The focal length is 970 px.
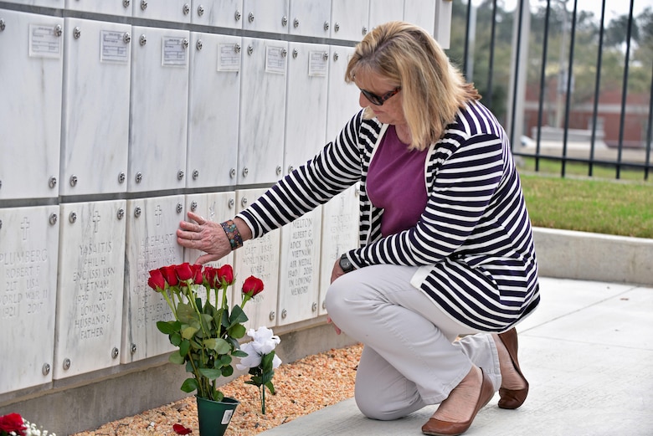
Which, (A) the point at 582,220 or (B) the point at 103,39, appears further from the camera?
(A) the point at 582,220

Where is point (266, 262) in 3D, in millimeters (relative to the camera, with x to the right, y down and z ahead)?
(-237, 175, 3832)

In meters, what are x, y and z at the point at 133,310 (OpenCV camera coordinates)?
(-0.64, 0.30, 3.21)

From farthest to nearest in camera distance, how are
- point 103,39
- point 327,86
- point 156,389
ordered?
point 327,86, point 156,389, point 103,39

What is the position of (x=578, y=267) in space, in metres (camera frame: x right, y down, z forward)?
(1.65, 0.32, 6.38)

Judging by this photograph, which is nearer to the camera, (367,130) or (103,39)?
(103,39)

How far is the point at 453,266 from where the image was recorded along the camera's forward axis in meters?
3.23

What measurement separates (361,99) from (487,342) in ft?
3.32

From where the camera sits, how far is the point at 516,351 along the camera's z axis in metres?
3.62

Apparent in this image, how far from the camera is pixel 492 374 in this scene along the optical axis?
347 centimetres

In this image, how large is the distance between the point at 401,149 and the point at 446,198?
30 cm

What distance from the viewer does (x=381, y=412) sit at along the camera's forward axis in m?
3.36

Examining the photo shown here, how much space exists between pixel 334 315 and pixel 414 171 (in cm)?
56

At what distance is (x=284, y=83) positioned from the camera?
380cm

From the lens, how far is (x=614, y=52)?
3991cm

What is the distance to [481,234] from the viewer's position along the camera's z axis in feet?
10.6

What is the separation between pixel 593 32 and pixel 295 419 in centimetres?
4223

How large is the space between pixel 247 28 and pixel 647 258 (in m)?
3.60

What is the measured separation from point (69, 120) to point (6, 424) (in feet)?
3.06

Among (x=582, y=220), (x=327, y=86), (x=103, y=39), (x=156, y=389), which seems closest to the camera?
(x=103, y=39)

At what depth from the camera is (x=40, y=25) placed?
2.71 metres

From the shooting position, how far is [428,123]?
3141mm

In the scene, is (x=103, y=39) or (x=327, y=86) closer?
(x=103, y=39)
